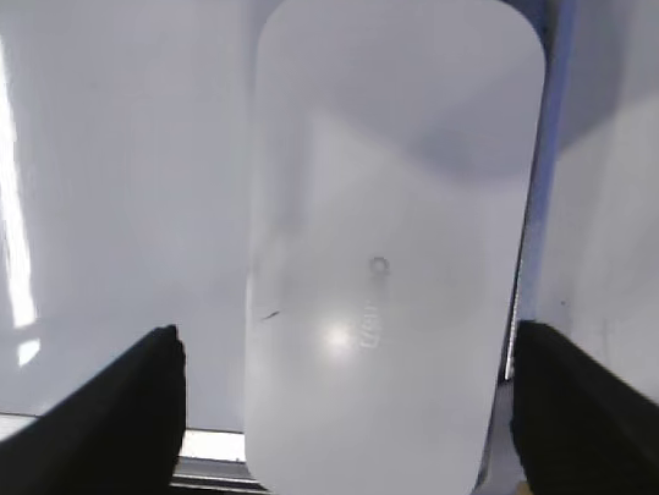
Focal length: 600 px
Is the point at (225, 494) at a shallower depth than the point at (506, 28)? True or false?
Answer: False.
Is the point at (126, 201) at a shallower depth than the point at (274, 73)? True or false?
Answer: False.
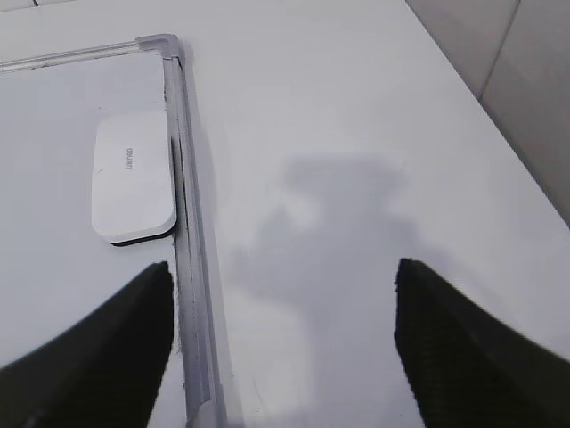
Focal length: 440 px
Is the point at (142, 144) at a shallower depth than the point at (420, 86)? True or false?
Answer: True.
Is the point at (101, 147) at a shallower depth than the point at (416, 279)? True or false?
Answer: False.
